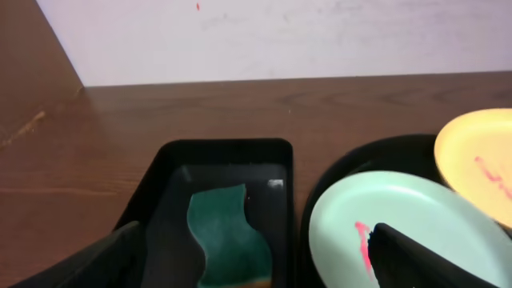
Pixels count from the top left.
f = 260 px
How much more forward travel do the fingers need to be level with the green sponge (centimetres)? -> 12.4
